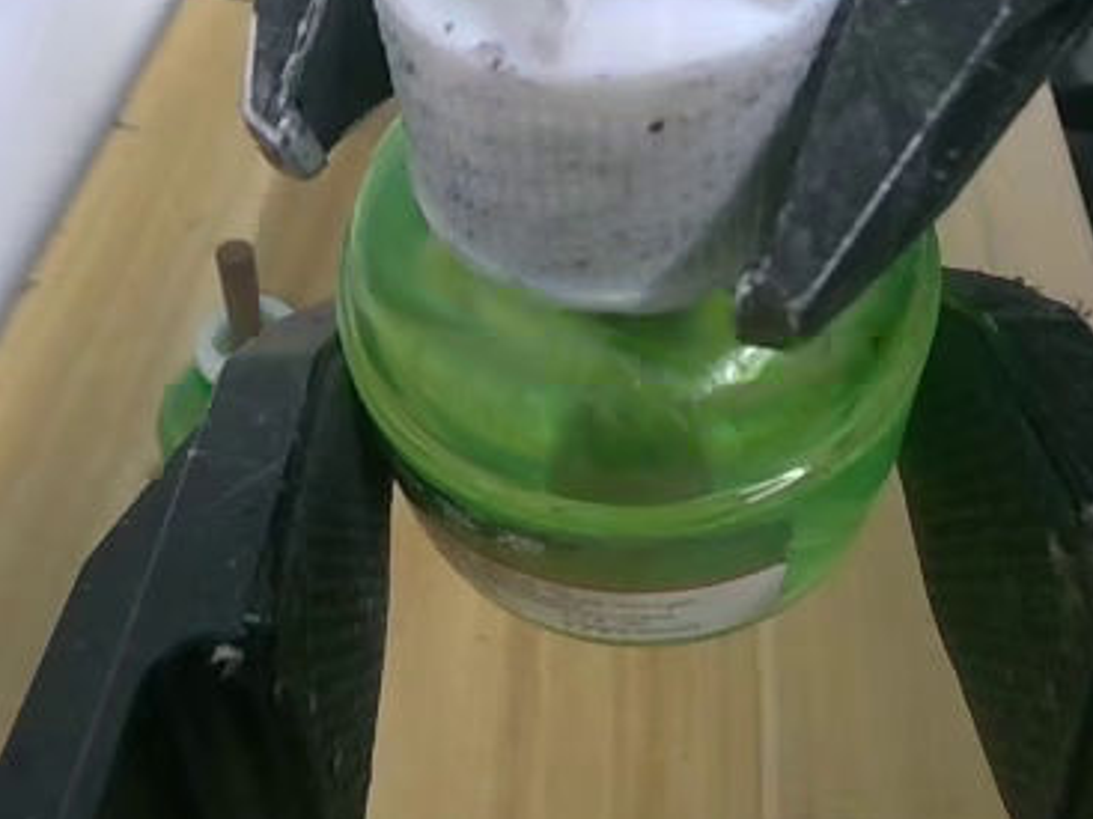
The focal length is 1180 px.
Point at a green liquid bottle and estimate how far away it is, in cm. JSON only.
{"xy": [620, 492], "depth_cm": 6.8}
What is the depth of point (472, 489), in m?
0.070
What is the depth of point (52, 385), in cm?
32.4
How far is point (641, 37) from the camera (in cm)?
5.4
